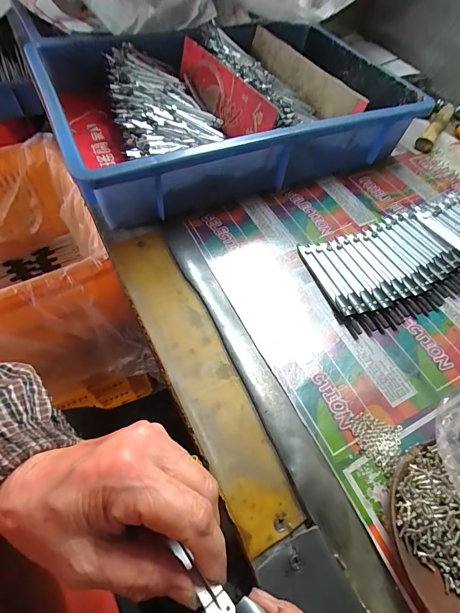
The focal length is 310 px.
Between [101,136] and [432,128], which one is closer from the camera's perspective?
[101,136]

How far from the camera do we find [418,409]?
0.257m

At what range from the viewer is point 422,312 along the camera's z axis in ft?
1.000

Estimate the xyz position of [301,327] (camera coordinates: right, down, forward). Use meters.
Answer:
(0.066, 0.020, 0.288)

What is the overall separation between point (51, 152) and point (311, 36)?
0.485 m

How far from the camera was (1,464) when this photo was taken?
0.162 metres

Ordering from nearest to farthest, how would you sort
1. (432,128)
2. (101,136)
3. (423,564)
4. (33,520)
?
(33,520), (423,564), (101,136), (432,128)

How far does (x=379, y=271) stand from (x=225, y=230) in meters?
0.168

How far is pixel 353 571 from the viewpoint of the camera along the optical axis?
197 mm

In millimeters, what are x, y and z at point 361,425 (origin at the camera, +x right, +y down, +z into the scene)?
(102, 93, 245)

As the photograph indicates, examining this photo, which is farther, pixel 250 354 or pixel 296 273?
pixel 296 273

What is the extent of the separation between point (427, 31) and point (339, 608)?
76.3 cm

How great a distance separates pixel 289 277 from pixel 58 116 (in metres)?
0.274

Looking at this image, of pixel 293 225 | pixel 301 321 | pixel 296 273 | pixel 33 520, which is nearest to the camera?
pixel 33 520

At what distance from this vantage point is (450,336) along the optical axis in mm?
297

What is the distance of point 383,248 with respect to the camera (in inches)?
13.53

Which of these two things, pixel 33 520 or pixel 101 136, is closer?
pixel 33 520

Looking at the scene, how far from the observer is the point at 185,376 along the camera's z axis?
0.837ft

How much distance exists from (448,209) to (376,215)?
3.31 inches

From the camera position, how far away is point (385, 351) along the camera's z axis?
28.3 cm

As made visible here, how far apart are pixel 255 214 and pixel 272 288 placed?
10.6 centimetres

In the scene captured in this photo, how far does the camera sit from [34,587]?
0.657ft

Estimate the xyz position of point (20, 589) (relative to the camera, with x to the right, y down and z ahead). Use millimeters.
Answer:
(-129, 174, 193)
